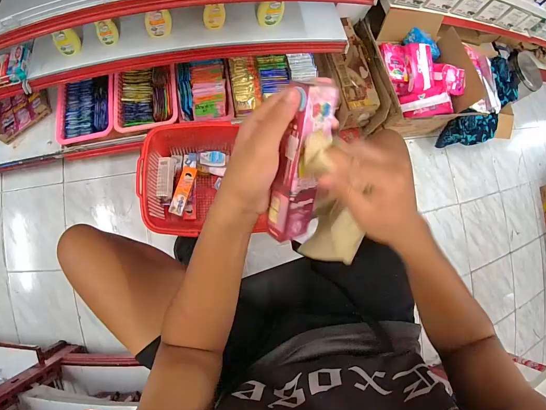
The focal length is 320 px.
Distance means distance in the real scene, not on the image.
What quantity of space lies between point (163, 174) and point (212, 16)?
0.470 m

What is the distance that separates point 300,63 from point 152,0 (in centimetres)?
58.8

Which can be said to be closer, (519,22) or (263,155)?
(263,155)

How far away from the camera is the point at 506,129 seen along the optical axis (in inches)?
43.52

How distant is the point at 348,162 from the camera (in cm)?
27.2

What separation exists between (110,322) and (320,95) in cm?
43.9

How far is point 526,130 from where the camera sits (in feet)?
4.670

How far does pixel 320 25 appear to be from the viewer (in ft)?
2.505

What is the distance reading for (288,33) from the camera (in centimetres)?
73.5

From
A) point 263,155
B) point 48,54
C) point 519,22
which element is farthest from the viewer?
point 519,22

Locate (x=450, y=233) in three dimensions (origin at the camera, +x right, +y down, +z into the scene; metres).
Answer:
(0.736, 0.137, 1.183)

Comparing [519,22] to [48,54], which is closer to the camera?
[48,54]

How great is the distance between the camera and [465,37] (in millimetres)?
1149

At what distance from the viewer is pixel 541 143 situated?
143.4cm

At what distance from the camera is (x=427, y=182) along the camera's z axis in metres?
1.193

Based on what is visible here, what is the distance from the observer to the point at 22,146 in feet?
2.686

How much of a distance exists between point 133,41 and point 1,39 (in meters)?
0.361

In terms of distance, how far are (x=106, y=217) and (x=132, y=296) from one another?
60.8 cm

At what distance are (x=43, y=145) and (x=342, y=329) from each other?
1.010m

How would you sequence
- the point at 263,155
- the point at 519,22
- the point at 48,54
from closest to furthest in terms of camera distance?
the point at 263,155 → the point at 48,54 → the point at 519,22

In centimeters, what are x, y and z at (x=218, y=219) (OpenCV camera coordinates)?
(-5.3, 1.5, 30.8)

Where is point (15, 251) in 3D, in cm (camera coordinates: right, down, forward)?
(-91.1, 19.6, 85.5)

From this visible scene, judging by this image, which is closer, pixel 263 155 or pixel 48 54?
pixel 263 155
